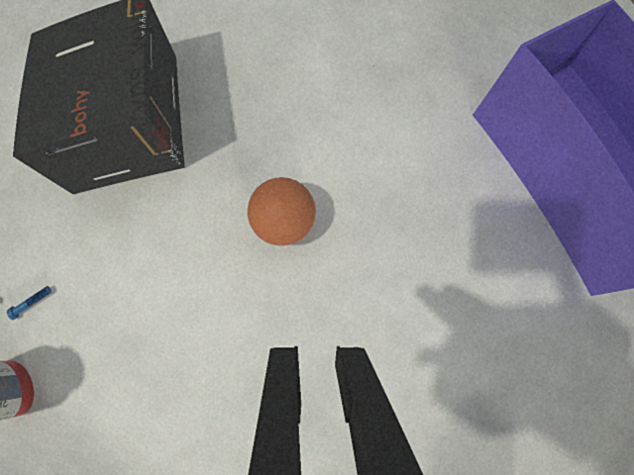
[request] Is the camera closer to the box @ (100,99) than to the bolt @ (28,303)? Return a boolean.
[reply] true
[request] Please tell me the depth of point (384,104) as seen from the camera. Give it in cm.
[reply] 27.5
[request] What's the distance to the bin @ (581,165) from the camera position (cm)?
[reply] 20.3
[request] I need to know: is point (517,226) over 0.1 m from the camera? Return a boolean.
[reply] true
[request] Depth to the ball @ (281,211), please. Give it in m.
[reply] 0.215
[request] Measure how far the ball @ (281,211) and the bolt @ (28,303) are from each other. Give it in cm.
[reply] 19.1
